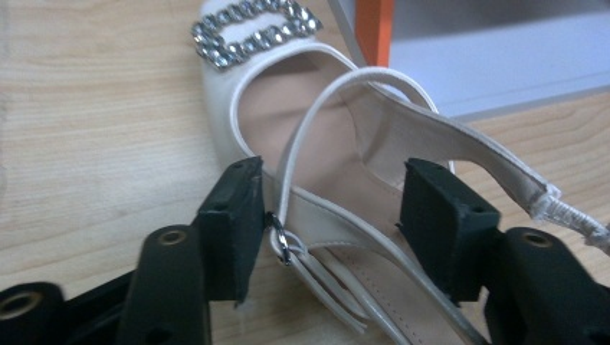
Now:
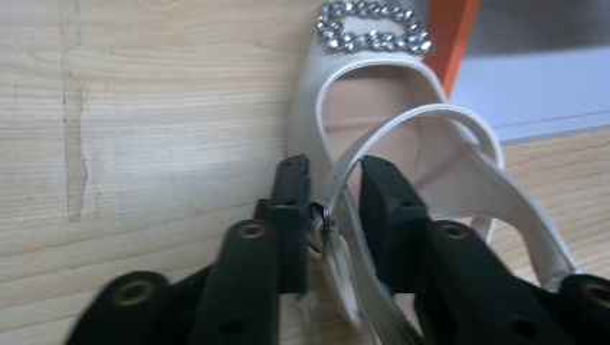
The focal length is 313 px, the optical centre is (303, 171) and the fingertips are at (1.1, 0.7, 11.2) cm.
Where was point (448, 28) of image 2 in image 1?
[369, 8]
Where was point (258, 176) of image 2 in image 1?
[186, 173]
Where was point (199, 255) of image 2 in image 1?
[122, 257]
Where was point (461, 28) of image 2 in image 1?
[382, 5]
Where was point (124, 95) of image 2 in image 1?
[48, 103]
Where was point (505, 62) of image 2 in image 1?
[448, 42]
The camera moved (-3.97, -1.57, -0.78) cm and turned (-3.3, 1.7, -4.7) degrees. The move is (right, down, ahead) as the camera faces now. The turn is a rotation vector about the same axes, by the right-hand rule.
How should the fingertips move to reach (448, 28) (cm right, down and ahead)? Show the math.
In image 1: (369, 8)
Lens distortion: small
Without the rotation = (369, 8) rotated by (3.3, -1.7, 4.7) degrees = (375, -9)
Shift in x = 375 - 448 = -73 px
Pixels from centre = 375 - 303 = 72 px
Depth = (focal length * move right - pixels from centre * move ahead) / shift = (313 * (-3.97) - 72 * (-0.78)) / (-73) = (-1242.61 - (-56.16)) / (-73) = -1186.45 / (-73) = 16.3 cm
Right of the camera = (x - centre x) * depth / focal length = (448 - 303) * 16.3 / 313 = 7.6 cm
Down from the camera = (y - centre y) * depth / focal length = (28 - 171) * 16.3 / 313 = -7.4 cm
From the fingertips = (right, down, depth) - fingertips = (7.6, -7.4, 16.3) - (1.1, 0.7, 11.2) = (6.5, -8.1, 5.1) cm
Would closing now pinch that exact spot? no
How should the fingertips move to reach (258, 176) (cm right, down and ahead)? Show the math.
In image 1: (186, 173)
Lens distortion: small
Without the rotation = (186, 173) rotated by (3.3, -1.7, 4.7) degrees = (176, 145)
Shift in x = 176 - 258 = -82 px
Pixels from centre = 176 - 303 = -127 px
Depth = (focal length * move right - pixels from centre * move ahead) / shift = (313 * (-3.97) - (-127) * (-0.78)) / (-82) = (-1242.61 - 99.06) / (-82) = -1341.67 / (-82) = 16.4 cm
Right of the camera = (x - centre x) * depth / focal length = (258 - 303) * 16.4 / 313 = -2.4 cm
Down from the camera = (y - centre y) * depth / focal length = (176 - 171) * 16.4 / 313 = 0.3 cm
From the fingertips = (right, down, depth) - fingertips = (-2.4, 0.3, 16.4) - (1.1, 0.7, 11.2) = (-3.5, -0.4, 5.2) cm
Would closing now pinch that exact spot? no
